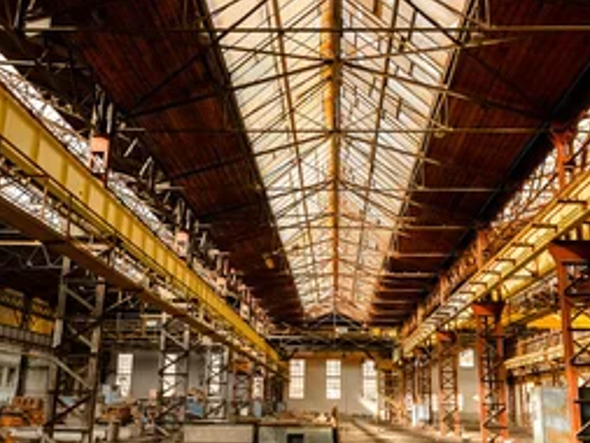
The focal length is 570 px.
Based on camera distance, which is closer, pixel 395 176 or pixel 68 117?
pixel 68 117

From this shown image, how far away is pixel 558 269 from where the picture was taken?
48.1 feet

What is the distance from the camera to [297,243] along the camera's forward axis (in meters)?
29.1

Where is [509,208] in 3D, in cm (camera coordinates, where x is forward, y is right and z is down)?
(1995, 769, -43)

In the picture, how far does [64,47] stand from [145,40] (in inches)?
75.8

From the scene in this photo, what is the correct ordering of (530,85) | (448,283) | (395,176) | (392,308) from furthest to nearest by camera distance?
(392,308) → (448,283) → (395,176) → (530,85)

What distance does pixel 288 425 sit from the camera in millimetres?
23192

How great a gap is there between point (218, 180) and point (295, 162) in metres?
2.92

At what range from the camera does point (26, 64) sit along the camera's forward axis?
12681mm

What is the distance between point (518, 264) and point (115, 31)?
12145 mm

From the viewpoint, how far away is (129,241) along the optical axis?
44.9 ft

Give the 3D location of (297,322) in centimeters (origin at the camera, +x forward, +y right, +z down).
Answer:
(4690, 40, 840)

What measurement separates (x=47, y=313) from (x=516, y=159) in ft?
128

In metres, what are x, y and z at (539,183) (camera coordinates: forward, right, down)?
(17.58, 7.73, -1.18)

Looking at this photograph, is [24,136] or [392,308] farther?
[392,308]

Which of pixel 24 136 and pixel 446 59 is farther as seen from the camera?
pixel 446 59

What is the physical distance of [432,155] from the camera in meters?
17.2

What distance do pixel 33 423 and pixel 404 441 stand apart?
51.3 ft

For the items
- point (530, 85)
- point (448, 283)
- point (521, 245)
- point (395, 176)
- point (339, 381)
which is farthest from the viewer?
point (339, 381)

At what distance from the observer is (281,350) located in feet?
159

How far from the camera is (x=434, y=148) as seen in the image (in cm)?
1676

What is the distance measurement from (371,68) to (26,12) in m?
7.91

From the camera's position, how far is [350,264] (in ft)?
104
